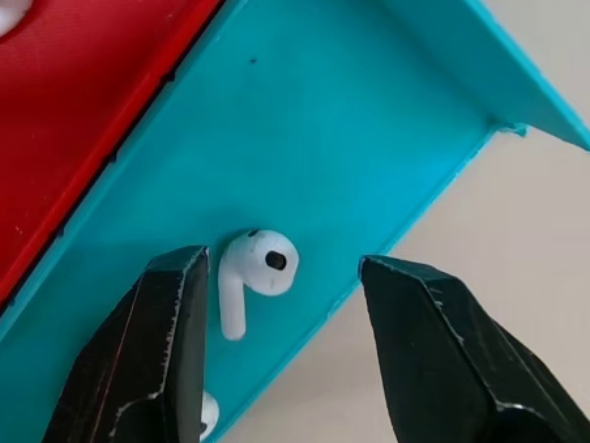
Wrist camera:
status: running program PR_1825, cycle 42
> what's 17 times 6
102
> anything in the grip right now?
No, the jaws are open with a white earbud between them.
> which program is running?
PR_1825
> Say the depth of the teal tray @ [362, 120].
Roughly 123 mm from the viewpoint.
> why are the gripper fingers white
They're black, not white.
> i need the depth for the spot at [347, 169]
Close to 126 mm.
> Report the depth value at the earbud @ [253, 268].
Roughly 117 mm from the viewpoint.
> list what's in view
White earbuds, teal tray, red surface, gripper fingers, beige background
